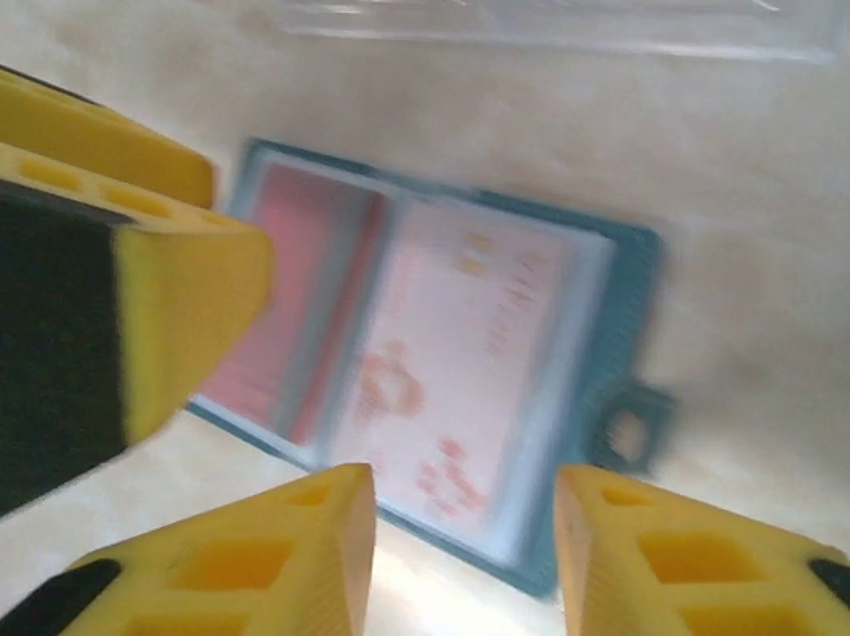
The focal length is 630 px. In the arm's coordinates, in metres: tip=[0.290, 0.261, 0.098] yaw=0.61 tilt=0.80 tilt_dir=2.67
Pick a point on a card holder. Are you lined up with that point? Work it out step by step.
Card holder: pixel (631, 268)
Going straight down, the gripper lands at: (598, 457)
Offset right in the image ≈ 0.011 m
Offset up in the image ≈ 0.049 m
Image right, in the arm's axes = (cos(yaw), sin(yaw)) = (cos(0.61), sin(0.61)) = (0.820, 0.573)
Image up, in the arm's axes = (-sin(yaw), cos(yaw)) = (-0.573, 0.820)
Move = offset right * image right + offset up * image up = 0.011 * (0.820, 0.573) + 0.049 * (-0.573, 0.820) = (-0.019, 0.046) m
Target = tip + move = (0.290, 0.261) + (-0.019, 0.046) = (0.271, 0.307) m
Length of the move = sqrt((-0.019)^2 + 0.046^2) = 0.050 m
Lined up (within 0.02 m)? 0.050 >= 0.02, so no
